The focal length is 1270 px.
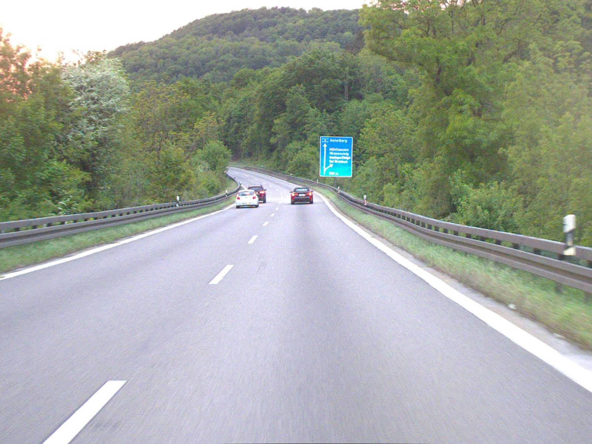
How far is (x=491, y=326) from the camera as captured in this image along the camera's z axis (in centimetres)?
1545

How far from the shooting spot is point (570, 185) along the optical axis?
1812 inches

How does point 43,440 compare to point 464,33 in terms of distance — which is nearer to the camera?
point 43,440

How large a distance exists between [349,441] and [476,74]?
68.4 metres

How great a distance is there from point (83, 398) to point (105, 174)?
56.1 metres

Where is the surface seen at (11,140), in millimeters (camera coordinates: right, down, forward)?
(-11406, -3256, 51021)

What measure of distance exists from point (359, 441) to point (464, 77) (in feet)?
227

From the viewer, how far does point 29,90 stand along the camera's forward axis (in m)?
55.6

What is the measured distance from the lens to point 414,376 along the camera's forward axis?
11076 millimetres

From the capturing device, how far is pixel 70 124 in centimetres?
5306

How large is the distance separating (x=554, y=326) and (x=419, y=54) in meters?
65.4

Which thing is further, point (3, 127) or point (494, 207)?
point (494, 207)

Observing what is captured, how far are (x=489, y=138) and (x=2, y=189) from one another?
3170 cm

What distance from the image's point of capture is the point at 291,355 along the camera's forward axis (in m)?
12.5

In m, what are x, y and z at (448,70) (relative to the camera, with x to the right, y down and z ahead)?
(9.42, -9.28, 77.84)

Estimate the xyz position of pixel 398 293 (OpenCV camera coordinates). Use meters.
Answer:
(1.64, 1.15, 20.30)

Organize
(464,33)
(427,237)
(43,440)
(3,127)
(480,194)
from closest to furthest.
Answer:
(43,440)
(427,237)
(3,127)
(480,194)
(464,33)

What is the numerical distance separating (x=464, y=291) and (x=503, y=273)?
2.34ft

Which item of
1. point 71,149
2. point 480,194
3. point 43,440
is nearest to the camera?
point 43,440

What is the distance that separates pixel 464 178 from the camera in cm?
7496

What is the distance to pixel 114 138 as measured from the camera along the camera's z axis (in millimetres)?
61763

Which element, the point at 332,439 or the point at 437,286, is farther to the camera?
the point at 437,286

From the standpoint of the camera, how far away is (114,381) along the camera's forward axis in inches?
416
